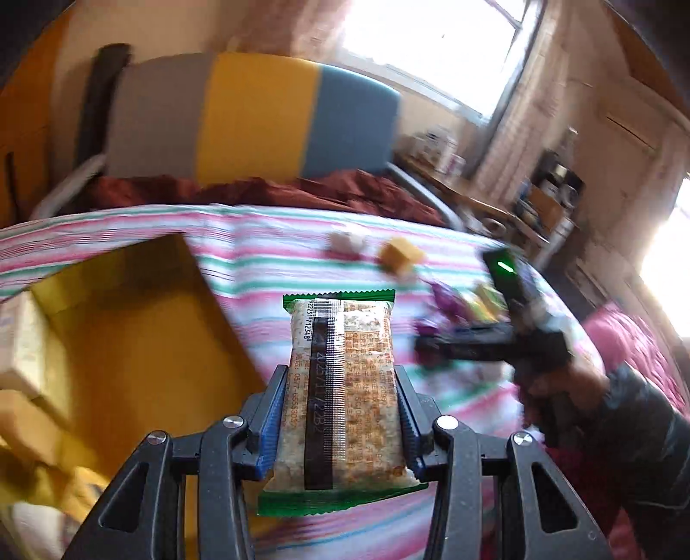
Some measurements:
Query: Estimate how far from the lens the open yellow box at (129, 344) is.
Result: ~7.5 inches
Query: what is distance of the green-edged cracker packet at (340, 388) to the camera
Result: ~3.9 inches
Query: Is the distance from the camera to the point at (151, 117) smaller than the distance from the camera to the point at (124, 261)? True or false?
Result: false
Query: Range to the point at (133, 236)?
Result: ~11.4 inches
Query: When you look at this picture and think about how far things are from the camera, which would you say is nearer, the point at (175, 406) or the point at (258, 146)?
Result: the point at (175, 406)
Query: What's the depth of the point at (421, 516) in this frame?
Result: ~6.1 inches
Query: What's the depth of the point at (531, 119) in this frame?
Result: ~42.2 inches
